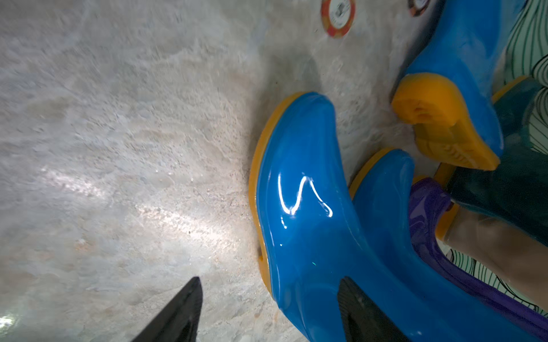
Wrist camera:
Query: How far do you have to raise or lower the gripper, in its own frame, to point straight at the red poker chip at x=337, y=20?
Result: Up 5.0in.
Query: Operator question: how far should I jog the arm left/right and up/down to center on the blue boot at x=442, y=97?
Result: Right 7.4in, then up 2.5in.
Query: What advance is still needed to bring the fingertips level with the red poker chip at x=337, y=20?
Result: Roughly 6.4in.
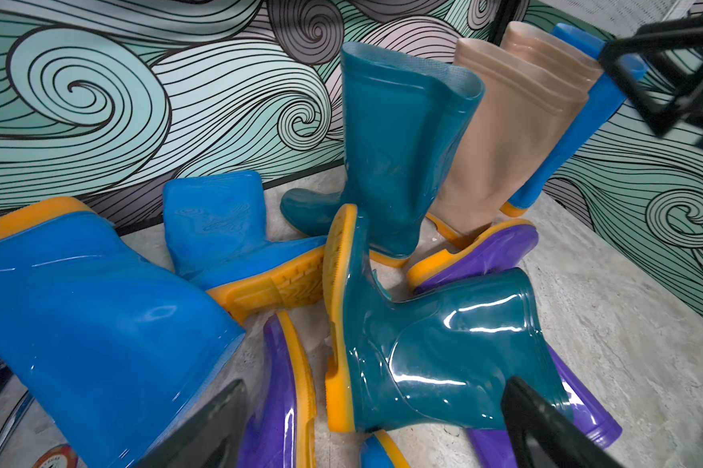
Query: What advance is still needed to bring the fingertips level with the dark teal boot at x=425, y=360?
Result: Roughly 5.7in.
